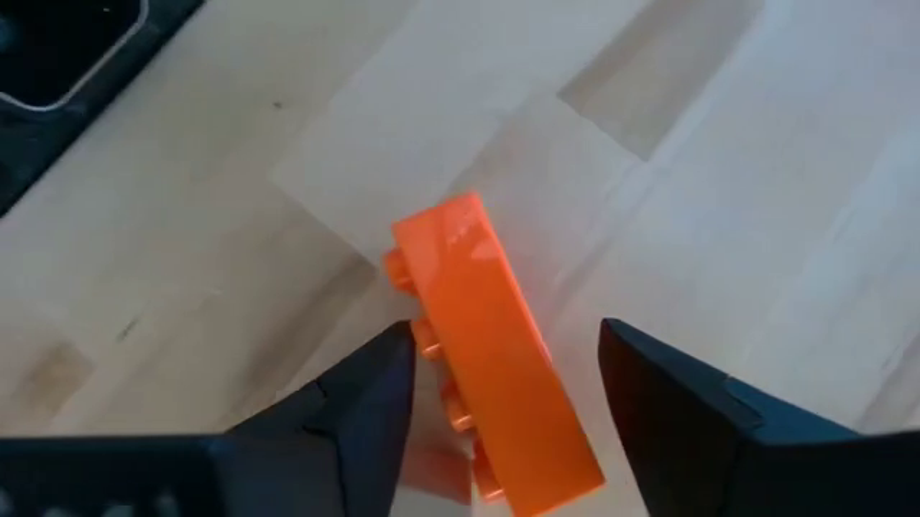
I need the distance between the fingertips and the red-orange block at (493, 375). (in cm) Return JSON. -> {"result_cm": 2.2}
